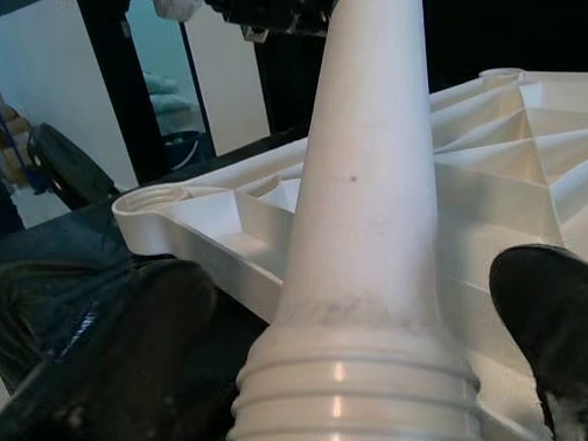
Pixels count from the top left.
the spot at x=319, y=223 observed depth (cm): 11
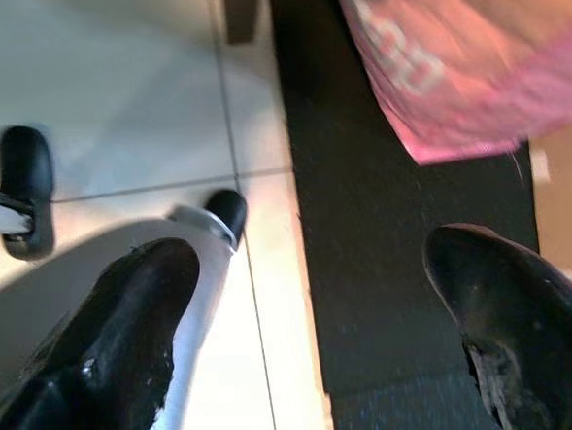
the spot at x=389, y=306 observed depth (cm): 63
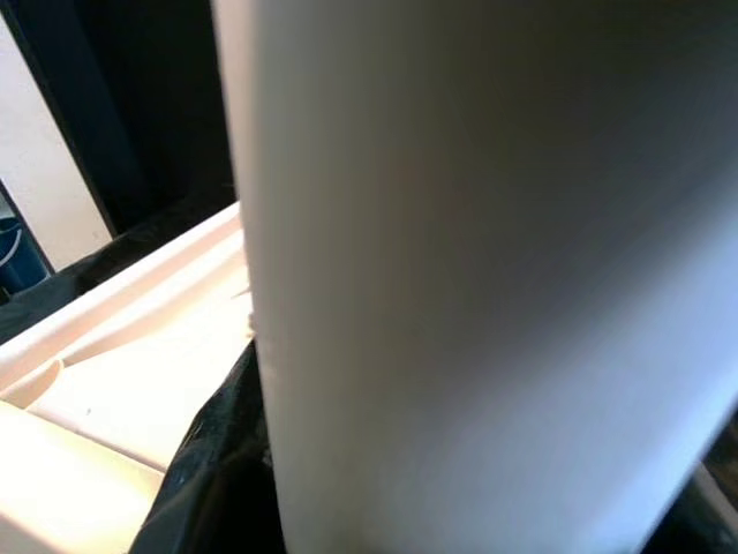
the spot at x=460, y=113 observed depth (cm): 5
